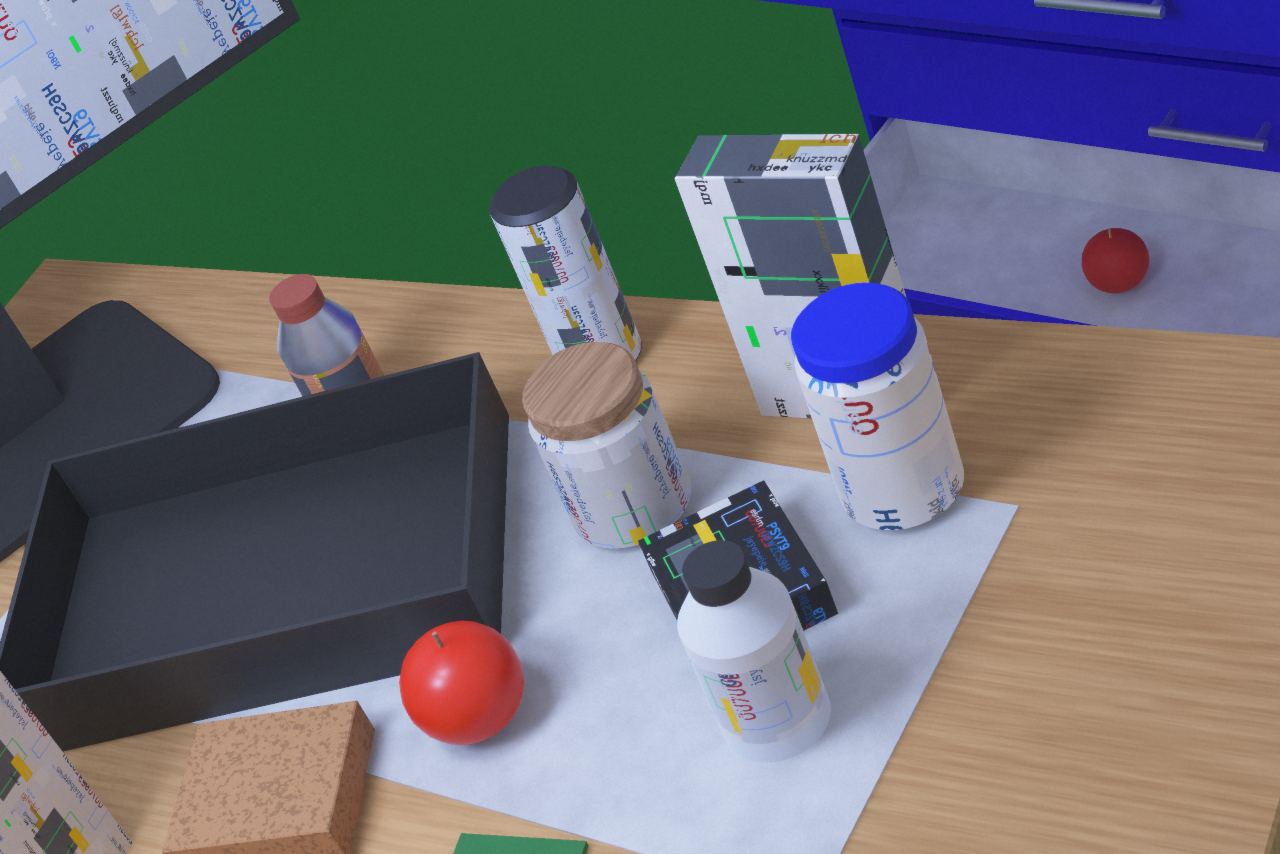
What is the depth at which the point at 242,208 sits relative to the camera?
10.092ft

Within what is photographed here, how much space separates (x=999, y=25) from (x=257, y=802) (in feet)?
3.654

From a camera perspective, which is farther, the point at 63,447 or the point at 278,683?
the point at 63,447

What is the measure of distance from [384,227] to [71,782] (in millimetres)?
1877

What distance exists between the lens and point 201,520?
132.8 centimetres

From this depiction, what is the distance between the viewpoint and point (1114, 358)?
3.924ft

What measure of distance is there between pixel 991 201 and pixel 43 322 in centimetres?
115.9

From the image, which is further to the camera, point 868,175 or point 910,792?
point 868,175

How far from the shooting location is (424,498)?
128.0 centimetres

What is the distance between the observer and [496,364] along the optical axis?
4.455 feet

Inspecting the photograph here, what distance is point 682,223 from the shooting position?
107.74 inches

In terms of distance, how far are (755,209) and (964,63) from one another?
44.47 inches

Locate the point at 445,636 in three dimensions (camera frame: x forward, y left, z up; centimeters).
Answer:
(111.0, 9.9, -10.7)

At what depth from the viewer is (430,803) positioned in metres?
1.114

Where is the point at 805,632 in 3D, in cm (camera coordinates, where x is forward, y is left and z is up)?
(111.8, -8.5, -10.6)

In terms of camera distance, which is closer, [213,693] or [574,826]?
[574,826]

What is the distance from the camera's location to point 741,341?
1.208 metres
